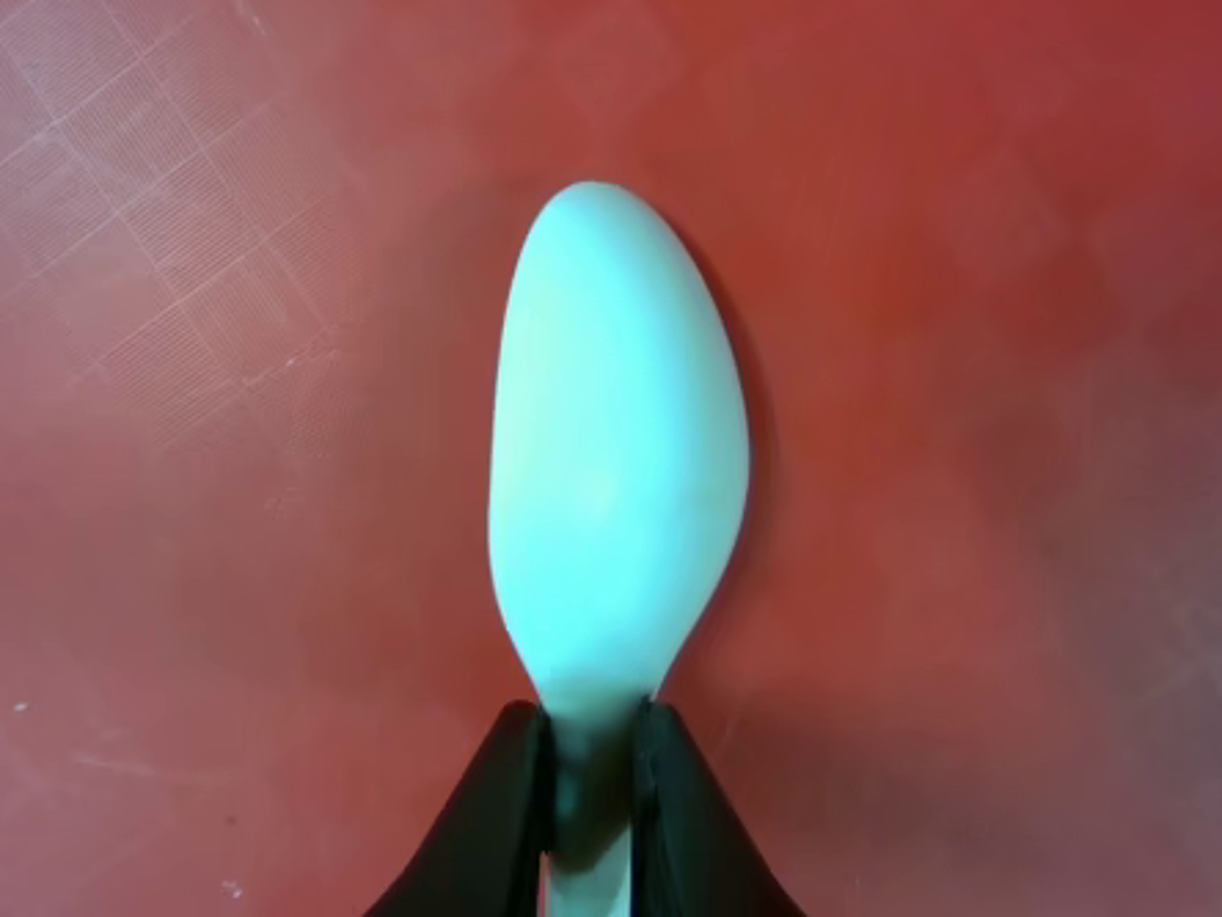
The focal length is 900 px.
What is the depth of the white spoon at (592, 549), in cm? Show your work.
Actual span ≈ 2.6 cm
Edge pixels: (491, 549), (730, 549)
Span in the image = 730 − 491 = 239 px
Distance from the camera = focal length × actual span / span in the image = 900 × 2.6 / 239 = 9.8 cm
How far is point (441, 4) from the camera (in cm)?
9.8
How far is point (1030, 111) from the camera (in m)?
0.096
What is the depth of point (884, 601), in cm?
10.2
